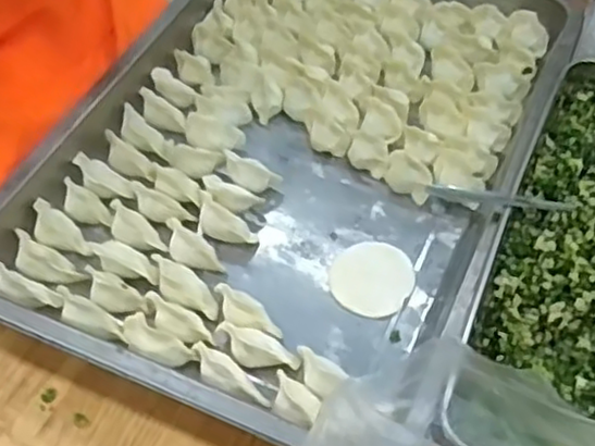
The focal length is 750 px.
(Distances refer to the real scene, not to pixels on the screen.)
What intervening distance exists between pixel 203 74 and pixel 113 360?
288mm

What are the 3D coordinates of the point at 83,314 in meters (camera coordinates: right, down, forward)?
(-0.139, 0.060, 0.481)

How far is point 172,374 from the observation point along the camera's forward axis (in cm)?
43.5

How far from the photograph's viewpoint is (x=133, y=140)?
1.941 feet

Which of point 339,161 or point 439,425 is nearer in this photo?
point 439,425

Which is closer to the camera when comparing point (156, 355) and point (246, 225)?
point (156, 355)

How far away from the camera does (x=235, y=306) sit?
1.590 feet

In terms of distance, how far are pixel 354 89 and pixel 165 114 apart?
0.156m

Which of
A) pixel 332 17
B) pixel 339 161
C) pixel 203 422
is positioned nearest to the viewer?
pixel 203 422

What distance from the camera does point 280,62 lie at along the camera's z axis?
25.13 inches

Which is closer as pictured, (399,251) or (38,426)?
(38,426)

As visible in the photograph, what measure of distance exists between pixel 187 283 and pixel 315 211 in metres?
0.121

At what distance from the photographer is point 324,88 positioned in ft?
2.024

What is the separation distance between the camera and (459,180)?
548 millimetres

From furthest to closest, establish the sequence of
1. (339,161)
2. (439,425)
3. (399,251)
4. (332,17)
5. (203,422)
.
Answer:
(332,17) > (339,161) > (399,251) > (203,422) > (439,425)

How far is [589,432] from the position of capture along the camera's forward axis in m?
0.332

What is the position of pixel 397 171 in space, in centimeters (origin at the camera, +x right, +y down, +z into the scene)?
(7.5, -3.9, 56.9)

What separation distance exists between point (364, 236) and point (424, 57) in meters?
0.192

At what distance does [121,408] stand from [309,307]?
0.462 feet

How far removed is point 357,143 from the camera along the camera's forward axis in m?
0.585

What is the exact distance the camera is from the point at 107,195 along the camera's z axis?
558 mm

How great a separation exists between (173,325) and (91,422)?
79mm

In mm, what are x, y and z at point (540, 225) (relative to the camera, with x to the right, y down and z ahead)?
(164, 2, 511)
